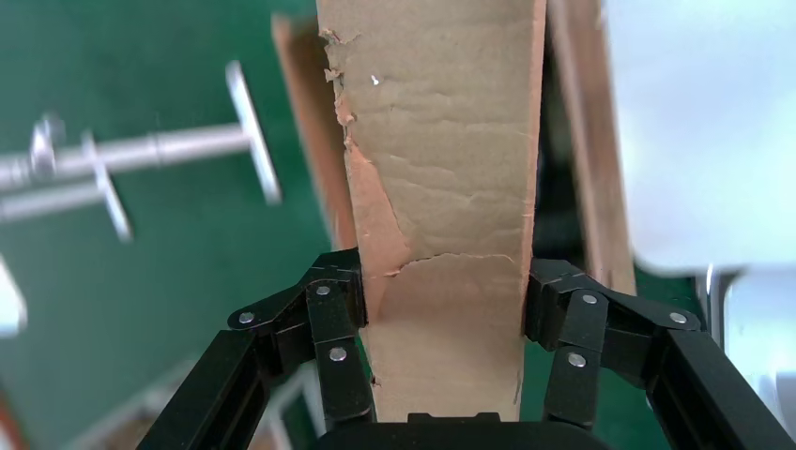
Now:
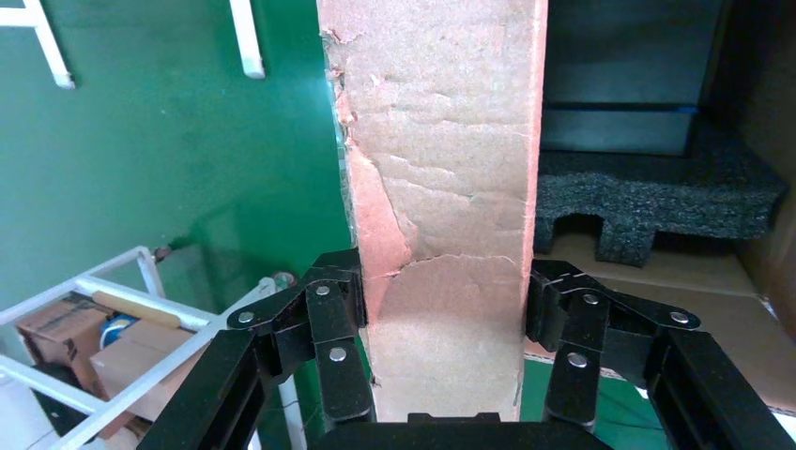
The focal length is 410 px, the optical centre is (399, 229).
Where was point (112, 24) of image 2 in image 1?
[155, 186]
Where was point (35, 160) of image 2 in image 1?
[92, 308]
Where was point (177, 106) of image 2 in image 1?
[210, 239]
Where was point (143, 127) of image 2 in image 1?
[182, 261]
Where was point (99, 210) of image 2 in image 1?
[147, 342]
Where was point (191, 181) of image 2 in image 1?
[227, 299]
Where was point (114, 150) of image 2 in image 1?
[160, 285]
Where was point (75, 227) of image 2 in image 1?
[127, 362]
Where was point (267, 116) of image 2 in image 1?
[284, 233]
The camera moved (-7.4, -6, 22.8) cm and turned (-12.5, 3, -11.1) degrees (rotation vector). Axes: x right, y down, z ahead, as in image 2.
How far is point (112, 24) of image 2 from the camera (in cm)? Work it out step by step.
Match in image 1: (155, 186)
Lens distortion: small
Corrected for the turn = (155, 186) rotated by (12.5, -3, 11.1) degrees = (132, 35)
Shift in x = 132 - 112 = 20 px
Pixels from centre = 132 - 399 = -267 px
Depth = (focal length * move right - pixels from centre * move ahead) / shift = (410 * (-7.4) - (-267) * 22.8) / 20 = (-3034 - (-6087.6)) / 20 = 3053.6 / 20 = 152.7 cm
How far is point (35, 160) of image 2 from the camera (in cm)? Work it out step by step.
Match in image 1: (92, 308)
Lens distortion: small
Corrected for the turn = (92, 308) rotated by (12.5, -3, 11.1) degrees = (57, 155)
Shift in x = 57 - 35 = 22 px
Pixels from centre = 57 - 399 = -342 px
Depth = (focal length * move right - pixels from centre * move ahead) / shift = (410 * (-7.4) - (-342) * 22.8) / 22 = (-3034 - (-7797.6)) / 22 = 4763.6 / 22 = 216.5 cm
